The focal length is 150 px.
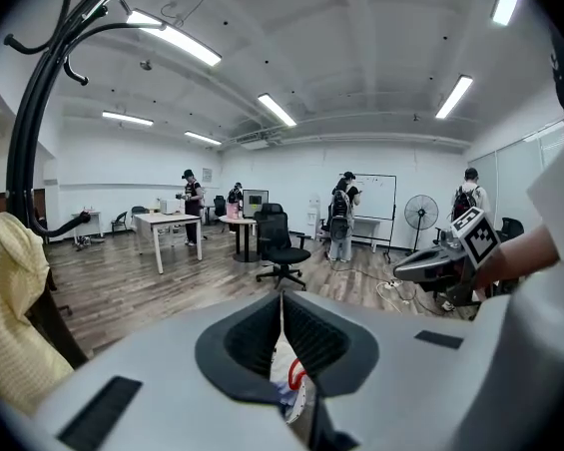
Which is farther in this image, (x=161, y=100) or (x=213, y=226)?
(x=213, y=226)

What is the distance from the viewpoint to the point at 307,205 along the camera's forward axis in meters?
4.231

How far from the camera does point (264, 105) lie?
3100 millimetres

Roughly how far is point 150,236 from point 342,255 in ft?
10.274

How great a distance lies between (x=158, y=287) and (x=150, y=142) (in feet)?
15.039

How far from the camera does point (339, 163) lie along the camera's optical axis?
372.4cm

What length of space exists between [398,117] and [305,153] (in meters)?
2.688

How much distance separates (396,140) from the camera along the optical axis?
9.112ft

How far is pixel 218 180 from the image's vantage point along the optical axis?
5844mm

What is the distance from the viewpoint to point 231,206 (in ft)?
7.564

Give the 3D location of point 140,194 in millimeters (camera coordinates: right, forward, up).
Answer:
(-4288, 3461, 925)

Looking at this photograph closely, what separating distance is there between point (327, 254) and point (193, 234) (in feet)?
9.470

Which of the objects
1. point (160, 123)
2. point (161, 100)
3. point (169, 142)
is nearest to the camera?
point (161, 100)

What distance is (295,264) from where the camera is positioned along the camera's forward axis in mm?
2482

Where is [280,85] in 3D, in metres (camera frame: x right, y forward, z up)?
(-0.025, 2.487, 2.997)

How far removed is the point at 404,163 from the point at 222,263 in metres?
4.609

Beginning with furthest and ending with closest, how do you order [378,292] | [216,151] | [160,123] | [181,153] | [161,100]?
1. [216,151]
2. [181,153]
3. [160,123]
4. [161,100]
5. [378,292]

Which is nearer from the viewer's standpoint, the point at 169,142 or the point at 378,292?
the point at 378,292

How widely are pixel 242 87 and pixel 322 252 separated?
13.131ft

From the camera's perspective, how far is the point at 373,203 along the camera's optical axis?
9.224ft

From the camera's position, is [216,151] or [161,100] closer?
[161,100]

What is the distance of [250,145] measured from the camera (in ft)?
14.583

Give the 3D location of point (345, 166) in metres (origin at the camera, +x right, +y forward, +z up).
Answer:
(1.702, 3.658, 1.568)
